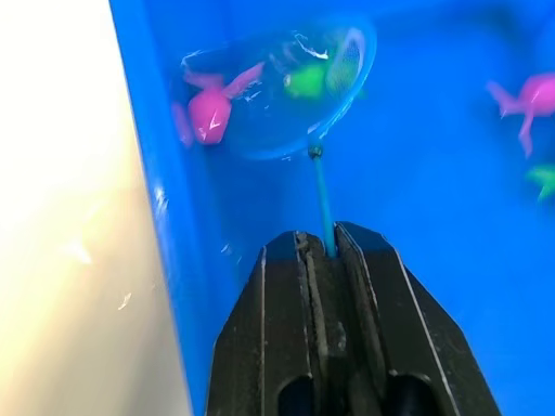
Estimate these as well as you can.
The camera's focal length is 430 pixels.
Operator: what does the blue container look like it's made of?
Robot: smooth plastic
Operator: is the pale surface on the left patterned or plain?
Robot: It looks plain, with just some glare and shading.
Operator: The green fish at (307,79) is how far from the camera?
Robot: 7.0 inches
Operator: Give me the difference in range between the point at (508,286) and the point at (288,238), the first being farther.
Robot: 3.2 inches
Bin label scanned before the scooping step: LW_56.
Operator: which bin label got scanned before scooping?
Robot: LW_56
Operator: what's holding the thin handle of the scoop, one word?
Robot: gripper
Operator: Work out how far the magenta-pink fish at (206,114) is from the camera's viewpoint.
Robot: 7.2 inches
